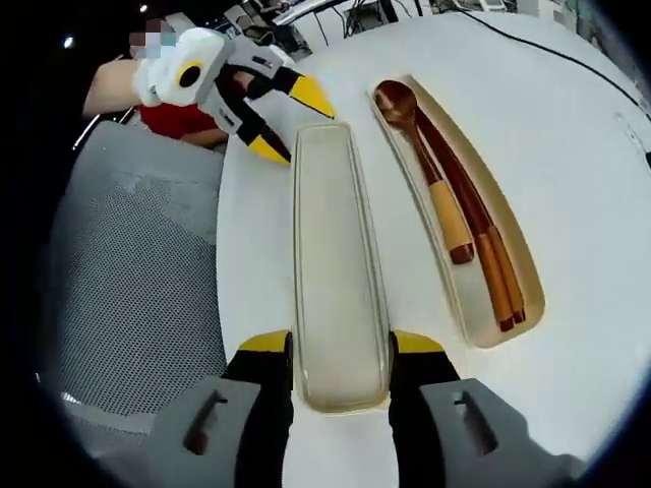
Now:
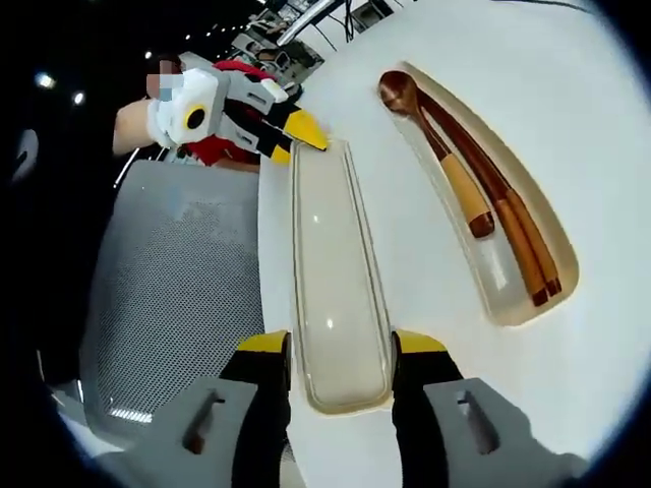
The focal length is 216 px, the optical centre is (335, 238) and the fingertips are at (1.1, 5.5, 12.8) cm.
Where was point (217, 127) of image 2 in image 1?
[204, 96]
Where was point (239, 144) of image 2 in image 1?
[219, 123]
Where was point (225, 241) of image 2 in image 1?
[184, 226]
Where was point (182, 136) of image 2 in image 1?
[171, 94]
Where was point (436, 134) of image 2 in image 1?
[430, 157]
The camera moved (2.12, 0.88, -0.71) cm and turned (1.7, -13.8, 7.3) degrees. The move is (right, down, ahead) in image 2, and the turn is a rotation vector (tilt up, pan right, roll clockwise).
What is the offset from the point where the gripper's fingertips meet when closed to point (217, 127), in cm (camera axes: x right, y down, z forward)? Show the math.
Match in image 1: (204, 96)
Lens distortion: too large to triangulate
Depth ≈ 19.3 cm
Right of the camera ≈ -13.4 cm
Down from the camera ≈ -12.5 cm
From the fingertips = (right, down, depth) − fingertips = (-13.4, -12.5, 19.3) − (1.1, 5.5, 12.8) = (-14.5, -18.0, 6.5) cm
Between the fingers? no
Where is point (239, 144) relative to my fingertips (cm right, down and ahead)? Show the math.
Match in image 1: (219, 123)
Lens distortion: too large to triangulate
Depth ≈ 20.8 cm
Right of the camera ≈ -10.8 cm
Down from the camera ≈ -10.5 cm
From the fingertips = (right, down, depth) − fingertips = (-10.8, -10.5, 20.8) − (1.1, 5.5, 12.8) = (-11.9, -16.0, 8.0) cm
Between the fingers? no
